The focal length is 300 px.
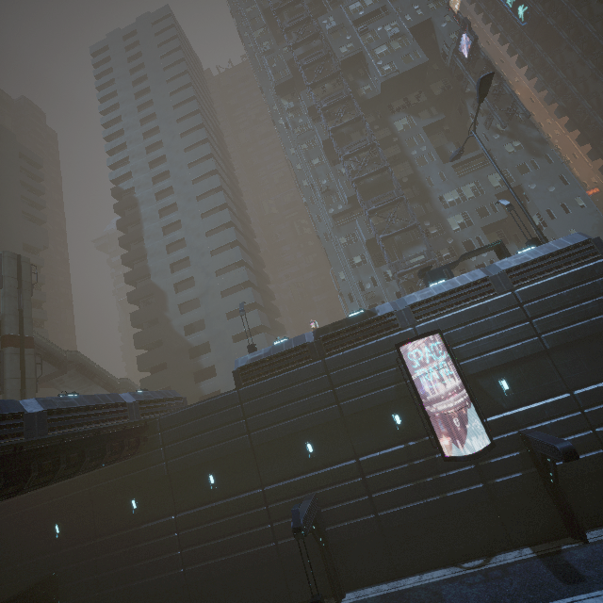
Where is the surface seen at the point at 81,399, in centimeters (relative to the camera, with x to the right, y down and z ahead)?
(-1217, 544, 1667)

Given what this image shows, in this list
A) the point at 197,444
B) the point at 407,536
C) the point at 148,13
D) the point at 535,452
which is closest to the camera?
the point at 535,452

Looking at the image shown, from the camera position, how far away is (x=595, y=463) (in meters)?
15.0

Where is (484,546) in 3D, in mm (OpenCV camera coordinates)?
(9307, 12465, 15312)

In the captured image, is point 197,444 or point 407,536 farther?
point 197,444

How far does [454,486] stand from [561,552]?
4670 millimetres

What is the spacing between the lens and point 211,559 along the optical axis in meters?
17.9

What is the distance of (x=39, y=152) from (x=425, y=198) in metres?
98.7

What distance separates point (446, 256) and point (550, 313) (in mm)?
17053

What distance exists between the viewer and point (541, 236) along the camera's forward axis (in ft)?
68.8

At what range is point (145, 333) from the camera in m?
38.9

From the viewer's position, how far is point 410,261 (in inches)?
1273

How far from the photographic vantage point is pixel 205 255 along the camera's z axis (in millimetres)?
39750

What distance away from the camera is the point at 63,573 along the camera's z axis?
19.5 meters

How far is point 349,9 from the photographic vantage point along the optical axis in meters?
41.0

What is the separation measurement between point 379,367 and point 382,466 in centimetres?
544

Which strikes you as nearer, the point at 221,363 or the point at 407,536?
the point at 407,536

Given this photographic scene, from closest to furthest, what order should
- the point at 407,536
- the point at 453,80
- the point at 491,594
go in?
the point at 491,594, the point at 407,536, the point at 453,80

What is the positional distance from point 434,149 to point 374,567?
132 ft

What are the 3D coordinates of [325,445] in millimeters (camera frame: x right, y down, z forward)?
(1441, 8615, 18078)

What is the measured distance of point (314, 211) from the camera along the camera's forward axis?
136 feet

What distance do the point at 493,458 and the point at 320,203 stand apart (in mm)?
31115

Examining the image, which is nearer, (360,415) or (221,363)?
(360,415)
